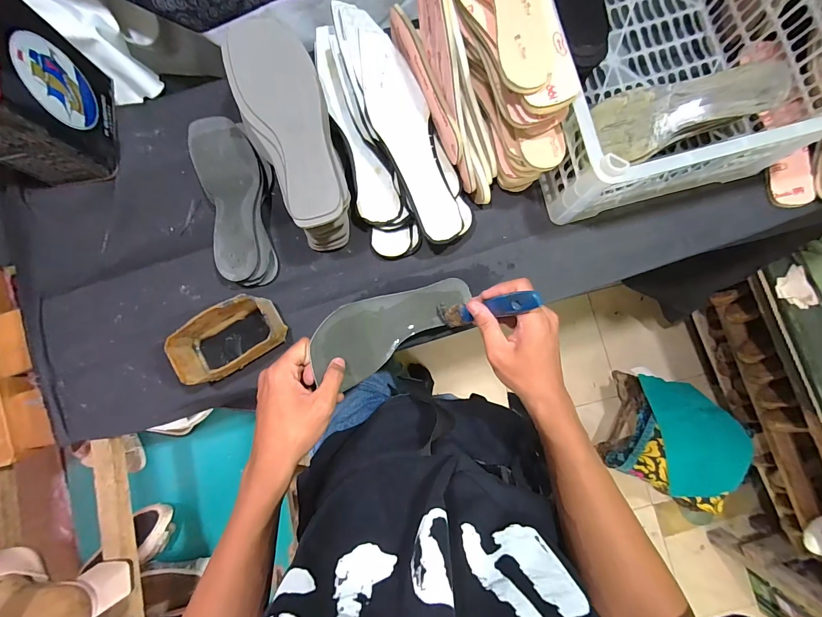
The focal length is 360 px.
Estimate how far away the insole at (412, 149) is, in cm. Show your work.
Edge pixels: (371, 31), (442, 243)
True span ≈ 28.8 cm
Span in pixels = √((442 − 371)² + (243 − 31)²) = 224 px
Distance = focal length × true span ÷ span in pixels = 360 × 28.8 ÷ 224 = 46.3 cm
